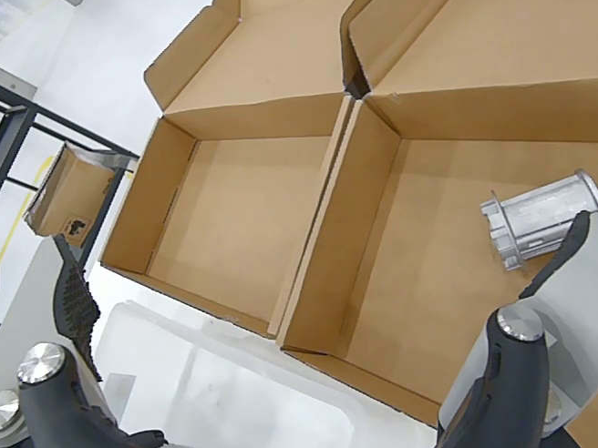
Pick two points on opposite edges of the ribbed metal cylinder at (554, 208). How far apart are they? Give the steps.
Real size ≈ 6.8 cm
Edges: (491, 240), (597, 187)
Size in pixels = sqrt((597 - 491)^2 + (240 - 187)^2) = 119 px
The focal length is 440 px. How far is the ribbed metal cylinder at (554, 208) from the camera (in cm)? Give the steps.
Depth = focal length * real size / size in pixels = 440 * 6.8 / 119 = 25.1 cm
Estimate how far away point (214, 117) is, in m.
0.534
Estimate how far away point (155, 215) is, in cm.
58.1
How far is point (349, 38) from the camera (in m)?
0.362
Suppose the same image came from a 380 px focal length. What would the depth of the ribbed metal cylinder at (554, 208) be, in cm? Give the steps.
Depth = focal length * real size / size in pixels = 380 * 6.8 / 119 = 21.7 cm
